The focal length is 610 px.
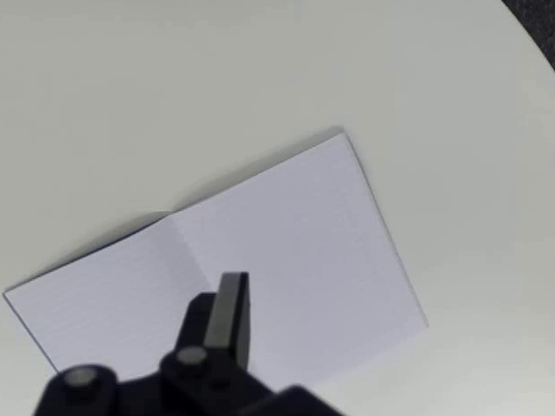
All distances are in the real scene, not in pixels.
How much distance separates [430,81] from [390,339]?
0.261 m

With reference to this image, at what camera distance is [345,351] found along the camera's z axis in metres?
0.618

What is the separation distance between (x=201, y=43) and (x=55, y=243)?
223 millimetres

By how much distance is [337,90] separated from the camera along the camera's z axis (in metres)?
0.539

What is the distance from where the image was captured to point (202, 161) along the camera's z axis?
1.796 feet

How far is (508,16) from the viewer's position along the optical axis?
53.5cm

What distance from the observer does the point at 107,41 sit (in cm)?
51.1

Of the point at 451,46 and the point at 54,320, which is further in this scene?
the point at 54,320

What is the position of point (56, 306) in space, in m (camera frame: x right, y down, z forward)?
(-0.207, 0.093, 0.575)

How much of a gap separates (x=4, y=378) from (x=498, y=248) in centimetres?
49.9

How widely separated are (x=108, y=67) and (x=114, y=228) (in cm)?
14.3

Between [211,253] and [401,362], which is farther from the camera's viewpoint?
[401,362]

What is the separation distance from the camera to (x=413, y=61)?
1.765ft

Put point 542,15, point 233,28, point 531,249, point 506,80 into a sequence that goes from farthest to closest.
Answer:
1. point 542,15
2. point 531,249
3. point 506,80
4. point 233,28

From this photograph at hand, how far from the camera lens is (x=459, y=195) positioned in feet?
1.904

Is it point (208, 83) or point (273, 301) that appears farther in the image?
point (273, 301)

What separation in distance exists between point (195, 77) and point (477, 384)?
0.433m

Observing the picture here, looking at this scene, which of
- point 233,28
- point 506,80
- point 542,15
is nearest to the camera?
point 233,28

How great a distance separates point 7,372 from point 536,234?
0.536 metres

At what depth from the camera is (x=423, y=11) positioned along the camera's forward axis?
526 mm

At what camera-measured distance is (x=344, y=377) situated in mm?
629

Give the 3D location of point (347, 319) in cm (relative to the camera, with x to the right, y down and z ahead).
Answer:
(7.1, 11.2, 60.7)

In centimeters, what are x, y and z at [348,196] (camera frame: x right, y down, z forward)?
(6.7, -1.1, 56.7)
